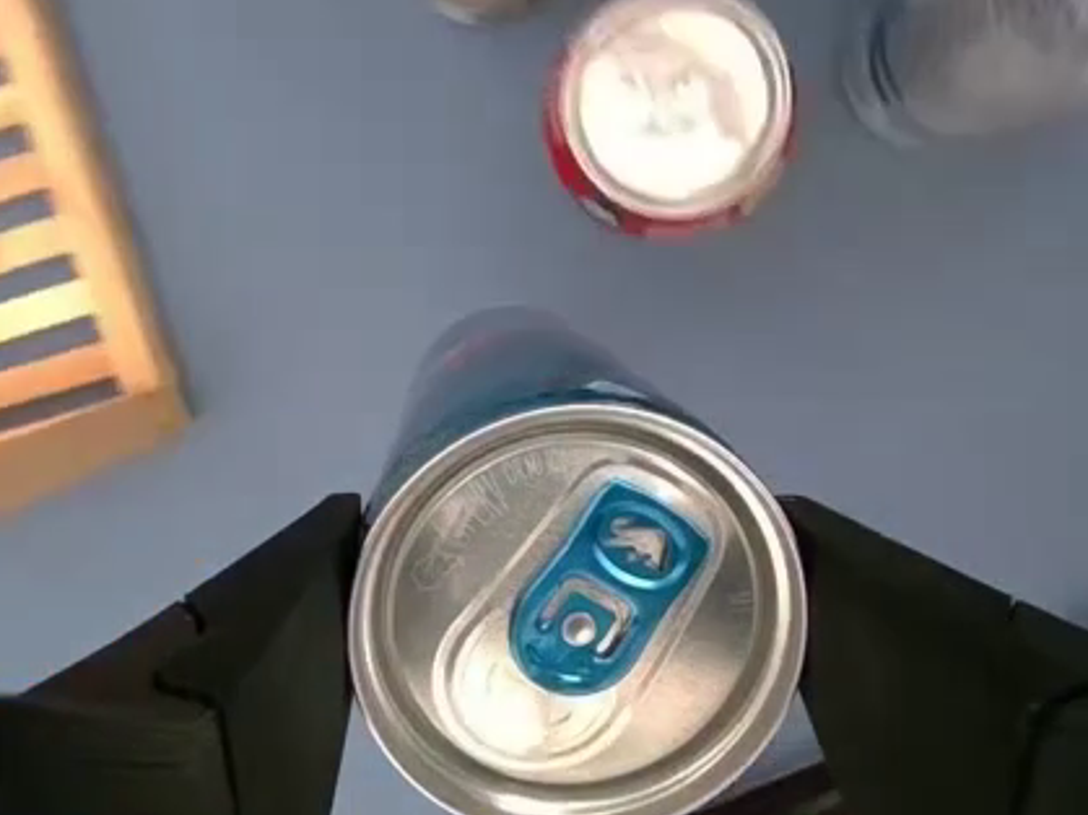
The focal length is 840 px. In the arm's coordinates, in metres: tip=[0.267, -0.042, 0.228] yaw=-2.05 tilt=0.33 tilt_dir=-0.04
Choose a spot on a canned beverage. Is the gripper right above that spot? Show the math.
Canned beverage: at (575, 619)
Spot straight below the gripper: (570, 536)
Error right in the picture: about 0.002 m
Error up in the picture: about -0.006 m
Picture right, in the arm's axes = (cos(yaw), sin(yaw)) = (cos(-2.05), sin(-2.05)) = (-0.461, -0.887)
Picture up, in the arm's axes = (-sin(yaw), cos(yaw)) = (0.887, -0.461)
Move = error right * picture right + error up * picture up = 0.002 * (-0.461, -0.887) + (-0.006) * (0.887, -0.461) = (-0.006, 0.001) m
New position = tip + move = (0.267, -0.042) + (-0.006, 0.001) = (0.261, -0.041) m
Distance to move = sqrt((-0.006)^2 + 0.001^2) = 0.006 m
Lined up (within 0.02 m)? 0.006 < 0.02, so yes
